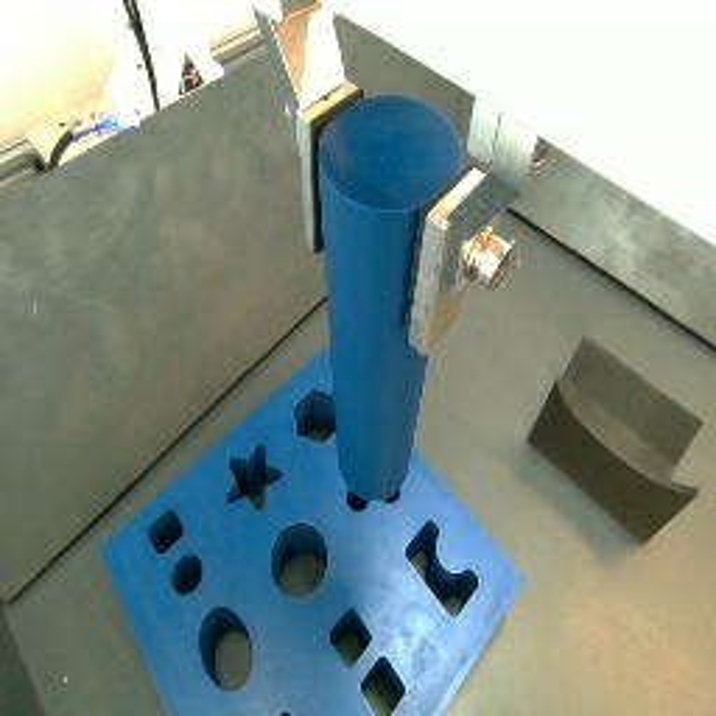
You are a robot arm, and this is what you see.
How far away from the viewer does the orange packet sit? I can't find the orange packet in this picture.
In this picture, how far from the camera is the round silver knurled screw? about 11.4 centimetres
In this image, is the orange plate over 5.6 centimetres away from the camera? This photo doesn't show any orange plate.
What's the as-the-crow-flies distance from the spot at x=342, y=597 to the spot at x=306, y=40? about 27.3 centimetres
So how far away from us is the spot at x=462, y=476 in this picture? about 41.7 centimetres
